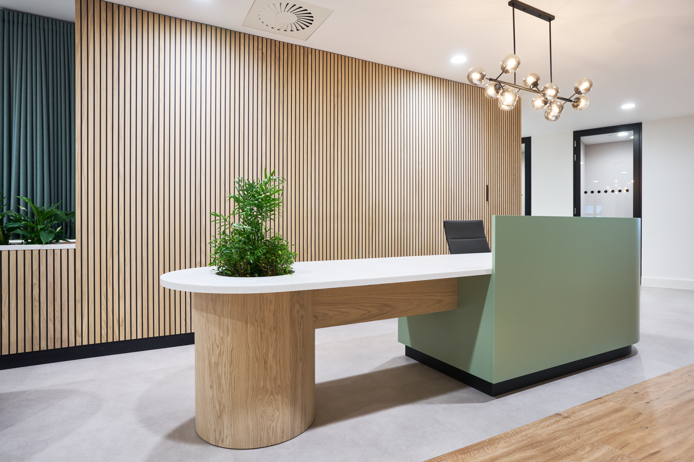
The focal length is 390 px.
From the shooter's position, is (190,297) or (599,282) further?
(190,297)

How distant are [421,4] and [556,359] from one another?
289 cm

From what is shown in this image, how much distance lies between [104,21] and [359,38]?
2.21m

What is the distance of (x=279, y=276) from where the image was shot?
1.86 m

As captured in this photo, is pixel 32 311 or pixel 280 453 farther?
pixel 32 311

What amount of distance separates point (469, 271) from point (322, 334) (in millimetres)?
2133

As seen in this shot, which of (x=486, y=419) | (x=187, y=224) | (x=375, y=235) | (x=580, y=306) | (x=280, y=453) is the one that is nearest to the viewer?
(x=280, y=453)

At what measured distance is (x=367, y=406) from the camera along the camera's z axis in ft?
7.38

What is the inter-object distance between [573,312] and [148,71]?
383 cm

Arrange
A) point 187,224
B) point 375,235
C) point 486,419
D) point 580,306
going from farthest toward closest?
point 375,235, point 187,224, point 580,306, point 486,419

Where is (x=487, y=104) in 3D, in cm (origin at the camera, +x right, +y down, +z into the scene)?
(194, -175, 540)

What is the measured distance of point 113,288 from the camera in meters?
3.24

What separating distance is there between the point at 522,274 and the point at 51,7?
14.5 feet

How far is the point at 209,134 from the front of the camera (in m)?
3.59

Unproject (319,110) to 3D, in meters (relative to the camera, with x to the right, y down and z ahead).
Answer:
(-0.29, -1.28, 4.14)

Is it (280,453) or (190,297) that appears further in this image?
(190,297)

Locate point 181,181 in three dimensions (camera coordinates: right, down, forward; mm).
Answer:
(-1471, -439, 3475)

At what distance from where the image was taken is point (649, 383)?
7.84 feet

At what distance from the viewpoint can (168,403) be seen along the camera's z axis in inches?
90.0

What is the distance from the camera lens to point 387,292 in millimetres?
2248

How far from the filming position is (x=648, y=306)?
5.16m

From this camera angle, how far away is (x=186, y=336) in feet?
11.5

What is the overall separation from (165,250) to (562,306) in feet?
10.3
